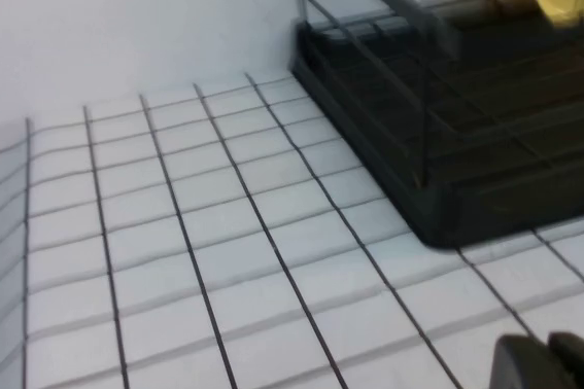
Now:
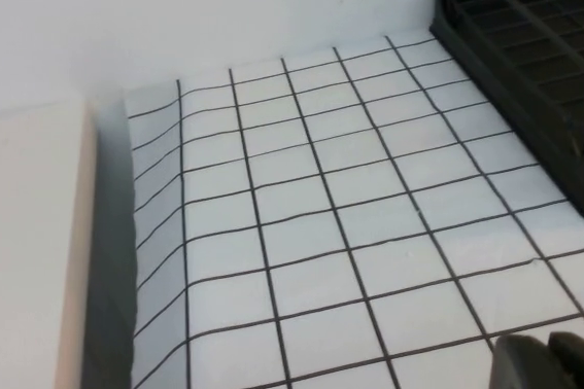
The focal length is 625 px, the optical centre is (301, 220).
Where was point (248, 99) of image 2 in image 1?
[103, 137]
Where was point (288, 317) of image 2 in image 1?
[137, 366]
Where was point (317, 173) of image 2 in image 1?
[174, 213]
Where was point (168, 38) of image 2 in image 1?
[14, 76]
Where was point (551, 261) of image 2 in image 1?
[397, 291]
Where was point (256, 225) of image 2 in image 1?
[107, 272]
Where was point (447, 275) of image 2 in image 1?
[301, 311]
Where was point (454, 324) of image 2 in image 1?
[306, 359]
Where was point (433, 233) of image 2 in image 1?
[288, 269]
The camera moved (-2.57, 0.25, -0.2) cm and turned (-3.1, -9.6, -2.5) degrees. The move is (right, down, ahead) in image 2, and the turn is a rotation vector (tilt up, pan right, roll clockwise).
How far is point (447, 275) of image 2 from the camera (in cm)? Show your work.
In image 1: (301, 311)
Lens distortion: small
Without the rotation = (301, 311) rotated by (3.1, 9.6, 2.5) degrees = (403, 280)
Parallax in x = 403 - 447 = -44 px
Pixels from centre = 403 - 301 = 102 px
Depth = (focal length * move right - pixels from centre * move ahead) / parallax = (625 * (-2.57) - 102 * (-0.2)) / (-44) = (-1606.25 - (-20.4)) / (-44) = -1585.85 / (-44) = 36.0 cm
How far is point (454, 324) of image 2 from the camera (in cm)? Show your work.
In image 1: (306, 359)
Lens distortion: small
Without the rotation = (306, 359) rotated by (3.1, 9.6, 2.5) degrees = (406, 328)
Parallax in x = 406 - 454 = -48 px
Pixels from centre = 406 - 301 = 105 px
Depth = (focal length * move right - pixels from centre * move ahead) / parallax = (625 * (-2.57) - 105 * (-0.2)) / (-48) = (-1606.25 - (-21)) / (-48) = -1585.25 / (-48) = 33.0 cm
